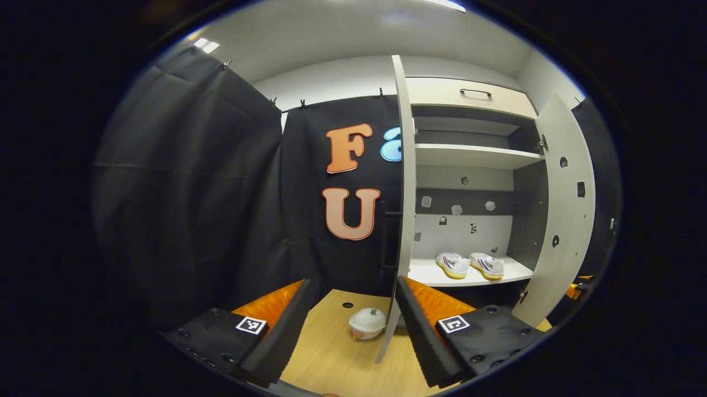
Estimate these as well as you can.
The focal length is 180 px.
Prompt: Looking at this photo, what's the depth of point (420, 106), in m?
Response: It's roughly 0.486 m from the lens.

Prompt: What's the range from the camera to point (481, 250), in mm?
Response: Around 609 mm.

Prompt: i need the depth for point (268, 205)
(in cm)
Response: Looks like 89.6 cm.

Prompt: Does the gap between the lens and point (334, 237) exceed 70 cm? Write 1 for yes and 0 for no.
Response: 1

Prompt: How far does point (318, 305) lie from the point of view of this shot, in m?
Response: 0.747 m, roughly.

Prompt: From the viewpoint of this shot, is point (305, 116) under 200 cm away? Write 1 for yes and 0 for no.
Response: 1

